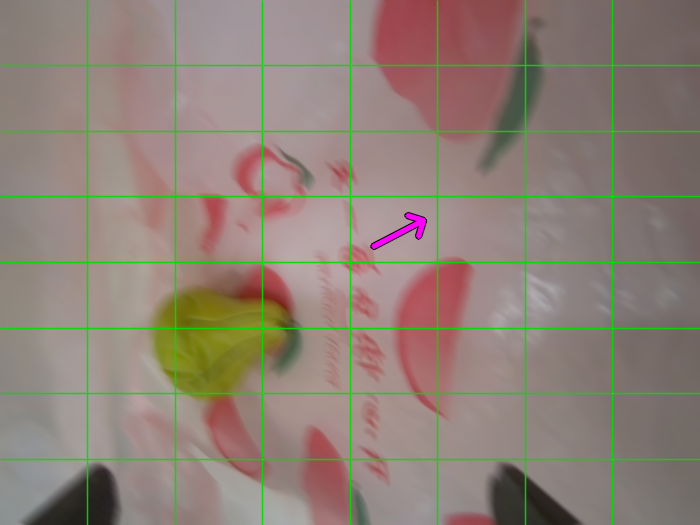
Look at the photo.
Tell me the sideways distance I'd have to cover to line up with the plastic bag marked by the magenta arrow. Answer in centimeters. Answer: Right by 5.2 cm
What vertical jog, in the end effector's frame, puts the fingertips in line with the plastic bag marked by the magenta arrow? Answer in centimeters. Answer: Up by 3.6 cm
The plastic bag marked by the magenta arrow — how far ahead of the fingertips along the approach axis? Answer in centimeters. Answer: 9.0 cm
